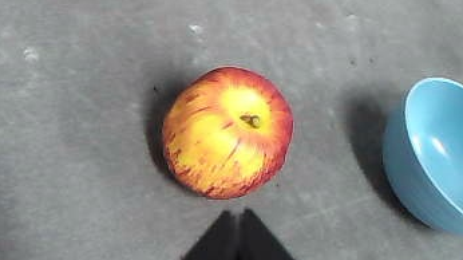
[INFO] the apple width (real) (cm): 8
[INFO] measured distance the blue bowl @ (459, 154) to the apple @ (226, 134) (cm): 24
[INFO] which farther the blue bowl or the table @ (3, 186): blue bowl
